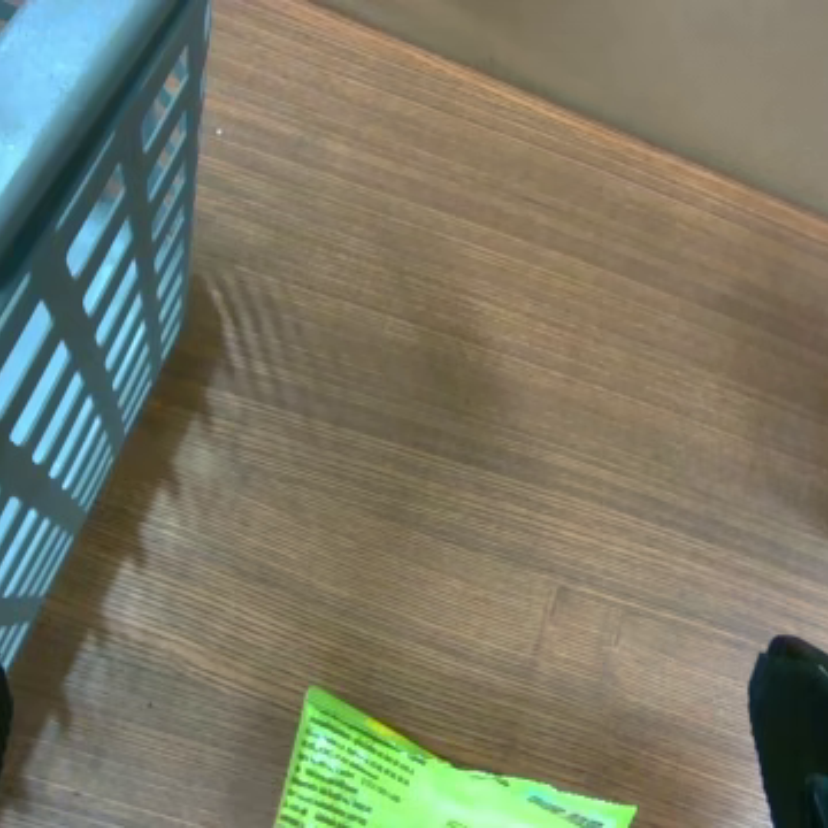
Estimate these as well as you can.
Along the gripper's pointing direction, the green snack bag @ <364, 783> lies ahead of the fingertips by 139 mm.
